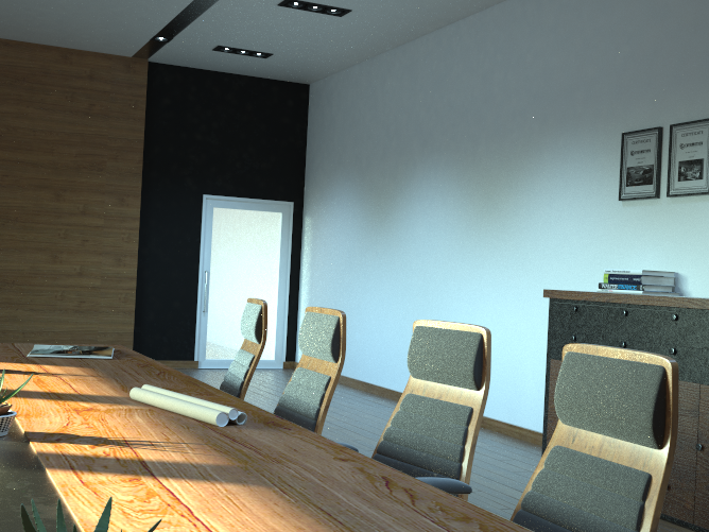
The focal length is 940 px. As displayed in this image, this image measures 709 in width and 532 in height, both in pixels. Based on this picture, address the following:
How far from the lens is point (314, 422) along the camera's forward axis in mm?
3617

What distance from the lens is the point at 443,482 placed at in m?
2.72

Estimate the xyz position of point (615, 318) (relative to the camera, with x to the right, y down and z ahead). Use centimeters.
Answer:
(156, 31, 561)

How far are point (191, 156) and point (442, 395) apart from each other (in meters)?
8.95

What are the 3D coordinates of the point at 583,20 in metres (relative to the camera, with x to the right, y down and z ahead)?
(1.75, -1.88, 7.19)

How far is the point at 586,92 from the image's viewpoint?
7.12m

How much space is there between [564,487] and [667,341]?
10.5 feet

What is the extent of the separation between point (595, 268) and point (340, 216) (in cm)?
471

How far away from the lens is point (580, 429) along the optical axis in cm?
232

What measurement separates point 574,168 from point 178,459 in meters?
5.49

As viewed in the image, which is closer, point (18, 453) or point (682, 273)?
point (18, 453)

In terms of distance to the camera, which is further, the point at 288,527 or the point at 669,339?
the point at 669,339

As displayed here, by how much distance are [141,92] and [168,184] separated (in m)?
1.13

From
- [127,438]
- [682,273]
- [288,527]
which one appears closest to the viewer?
[288,527]

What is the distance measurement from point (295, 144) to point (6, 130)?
3527 millimetres

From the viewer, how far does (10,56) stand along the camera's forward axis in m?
10.6

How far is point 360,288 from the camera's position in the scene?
416 inches

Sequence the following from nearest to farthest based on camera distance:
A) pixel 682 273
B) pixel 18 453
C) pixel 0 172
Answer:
pixel 18 453 < pixel 682 273 < pixel 0 172

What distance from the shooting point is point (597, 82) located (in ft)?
23.0

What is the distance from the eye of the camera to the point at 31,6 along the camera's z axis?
9.18 m

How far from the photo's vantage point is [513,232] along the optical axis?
790cm

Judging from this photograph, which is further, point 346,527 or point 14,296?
point 14,296

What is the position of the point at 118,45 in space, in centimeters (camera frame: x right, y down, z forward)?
(-266, -249, 1060)
